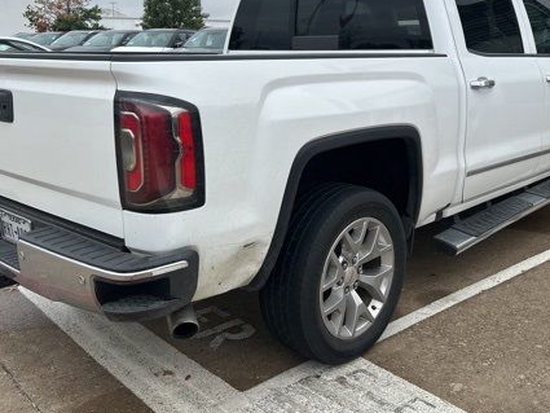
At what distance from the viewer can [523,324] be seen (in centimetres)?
363

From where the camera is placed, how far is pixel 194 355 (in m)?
3.39

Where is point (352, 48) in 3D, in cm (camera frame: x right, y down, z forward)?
(48, -97, 393)

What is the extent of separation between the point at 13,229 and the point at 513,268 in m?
3.17

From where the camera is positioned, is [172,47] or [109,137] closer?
[109,137]

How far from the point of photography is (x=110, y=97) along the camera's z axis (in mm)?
2318

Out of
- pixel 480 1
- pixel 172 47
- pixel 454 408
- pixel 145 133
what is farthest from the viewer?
pixel 172 47

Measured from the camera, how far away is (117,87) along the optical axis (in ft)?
7.57

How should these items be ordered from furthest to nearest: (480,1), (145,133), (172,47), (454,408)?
1. (172,47)
2. (480,1)
3. (454,408)
4. (145,133)

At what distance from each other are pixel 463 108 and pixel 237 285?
1.69 meters

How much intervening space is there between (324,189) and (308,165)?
14 cm

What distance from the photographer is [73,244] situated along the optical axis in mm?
2527

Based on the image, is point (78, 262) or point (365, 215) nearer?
point (78, 262)

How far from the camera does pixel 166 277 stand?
237 centimetres

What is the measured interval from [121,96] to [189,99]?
242 millimetres

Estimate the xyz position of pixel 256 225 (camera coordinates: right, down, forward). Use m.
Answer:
(-0.07, 0.08, 2.58)

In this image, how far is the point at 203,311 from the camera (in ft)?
12.7

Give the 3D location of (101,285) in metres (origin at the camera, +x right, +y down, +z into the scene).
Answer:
(-0.62, 0.28, 2.35)

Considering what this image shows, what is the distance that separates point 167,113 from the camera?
7.36 ft

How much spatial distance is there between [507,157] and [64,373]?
284 cm

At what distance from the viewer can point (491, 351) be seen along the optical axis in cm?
334

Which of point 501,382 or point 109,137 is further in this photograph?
point 501,382

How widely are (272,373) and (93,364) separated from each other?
0.90 m
